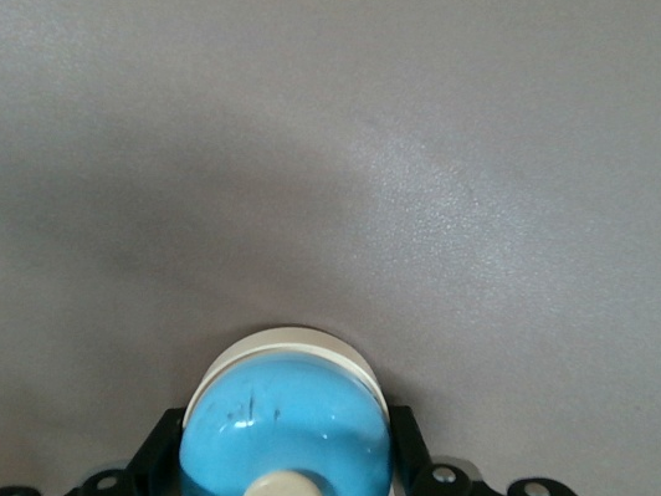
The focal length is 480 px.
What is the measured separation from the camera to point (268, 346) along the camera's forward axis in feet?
0.46

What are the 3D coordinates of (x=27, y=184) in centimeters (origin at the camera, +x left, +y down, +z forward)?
(9.2, -1.9, 14.3)

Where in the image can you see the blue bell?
(286, 430)

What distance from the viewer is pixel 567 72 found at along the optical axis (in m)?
0.15

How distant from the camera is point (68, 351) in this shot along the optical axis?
14.9 centimetres

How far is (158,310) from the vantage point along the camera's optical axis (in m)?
0.15

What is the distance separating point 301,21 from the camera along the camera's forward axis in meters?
0.14

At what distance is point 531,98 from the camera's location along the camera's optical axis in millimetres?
149

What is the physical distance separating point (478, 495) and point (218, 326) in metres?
0.09

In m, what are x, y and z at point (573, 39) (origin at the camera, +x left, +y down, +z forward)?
(-0.074, -0.064, 0.148)

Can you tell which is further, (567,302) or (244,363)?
(567,302)

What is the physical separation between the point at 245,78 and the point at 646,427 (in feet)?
0.57

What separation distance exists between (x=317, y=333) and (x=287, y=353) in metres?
0.02

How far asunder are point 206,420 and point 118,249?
0.06m

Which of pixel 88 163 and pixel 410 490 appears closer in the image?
pixel 410 490

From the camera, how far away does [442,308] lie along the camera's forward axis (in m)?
0.15

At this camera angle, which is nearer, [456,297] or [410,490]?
[410,490]

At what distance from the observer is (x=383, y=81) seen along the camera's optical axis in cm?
14.6
